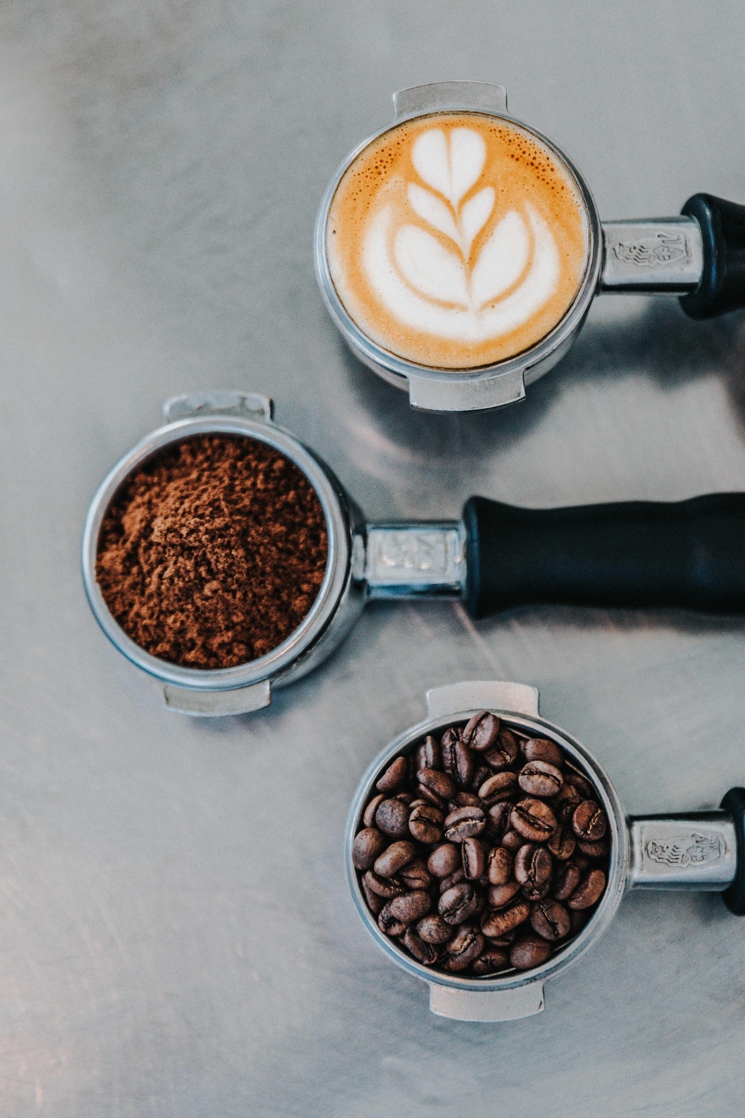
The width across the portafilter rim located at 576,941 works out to 2.7 in.
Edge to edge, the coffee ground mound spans 2.3 in.
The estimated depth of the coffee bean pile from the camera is 11.3 in.
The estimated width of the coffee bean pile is 2.3 in.
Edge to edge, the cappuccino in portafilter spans 2.5 in.
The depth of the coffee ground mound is 11.8 in.
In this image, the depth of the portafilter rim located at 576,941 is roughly 11.5 in.
